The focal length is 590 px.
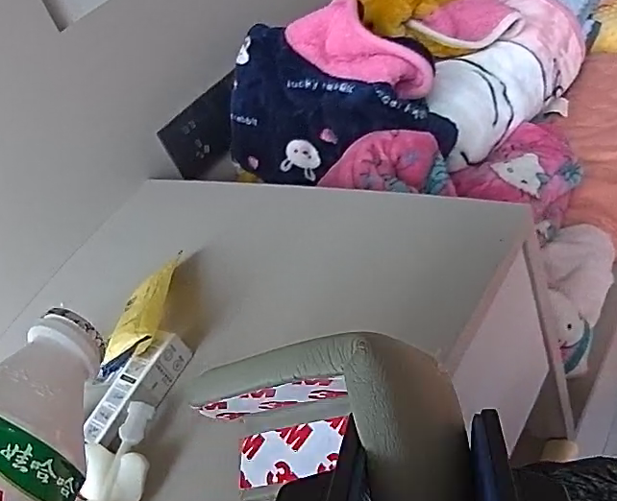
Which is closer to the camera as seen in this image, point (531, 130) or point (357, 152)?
point (357, 152)

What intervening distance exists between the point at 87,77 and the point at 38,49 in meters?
0.073

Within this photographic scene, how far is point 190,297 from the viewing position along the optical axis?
1.593 ft

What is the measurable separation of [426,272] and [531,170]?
1.309 feet

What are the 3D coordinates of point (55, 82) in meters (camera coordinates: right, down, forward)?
(-0.296, -0.191, 0.615)

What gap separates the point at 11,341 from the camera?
583 millimetres

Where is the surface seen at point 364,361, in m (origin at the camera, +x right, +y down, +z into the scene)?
(0.011, 0.022, 0.114)

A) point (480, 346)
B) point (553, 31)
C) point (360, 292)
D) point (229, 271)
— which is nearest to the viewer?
point (480, 346)

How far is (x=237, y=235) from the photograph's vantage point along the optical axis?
1.719 ft

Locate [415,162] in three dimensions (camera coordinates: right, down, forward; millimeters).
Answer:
(108, -90, 593)

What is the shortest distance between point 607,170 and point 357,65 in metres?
0.415

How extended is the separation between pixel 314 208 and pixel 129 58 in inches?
13.89

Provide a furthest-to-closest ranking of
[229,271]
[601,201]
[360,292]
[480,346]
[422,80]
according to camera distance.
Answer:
[601,201], [422,80], [229,271], [360,292], [480,346]

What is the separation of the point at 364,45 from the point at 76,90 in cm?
33.4

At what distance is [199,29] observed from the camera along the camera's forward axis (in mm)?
747

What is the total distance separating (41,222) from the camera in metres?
0.629

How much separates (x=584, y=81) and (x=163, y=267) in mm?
882

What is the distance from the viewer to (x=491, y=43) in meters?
0.805

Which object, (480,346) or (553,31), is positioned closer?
(480,346)

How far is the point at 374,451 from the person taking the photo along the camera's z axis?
0.107 m

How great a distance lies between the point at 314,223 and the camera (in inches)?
19.21

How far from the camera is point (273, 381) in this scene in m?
0.132

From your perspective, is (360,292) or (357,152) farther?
(357,152)
